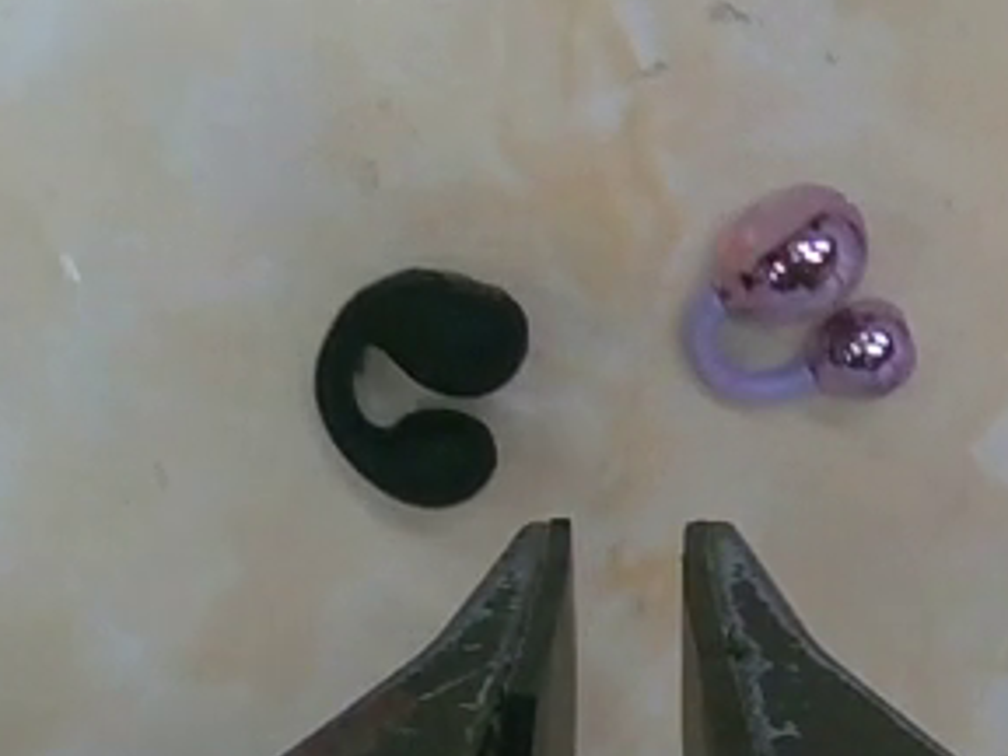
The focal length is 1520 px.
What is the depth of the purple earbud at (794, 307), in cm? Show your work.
Real size: about 2.2 cm
Edge pixels: (691, 352), (861, 279)
Apparent size = sqrt((861 - 691)^2 + (352 - 279)^2) = 185 px
Distance from the camera = focal length * real size / apparent size = 1520 * 2.2 / 185 = 18.1 cm
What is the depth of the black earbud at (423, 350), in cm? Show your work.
Real size: about 2.5 cm
Edge pixels: (386, 491), (443, 274)
Apparent size = sqrt((443 - 386)^2 + (491 - 274)^2) = 224 px
Distance from the camera = focal length * real size / apparent size = 1520 * 2.5 / 224 = 17.0 cm
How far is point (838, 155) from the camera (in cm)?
18.9
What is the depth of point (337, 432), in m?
0.171
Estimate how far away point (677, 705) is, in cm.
19.6
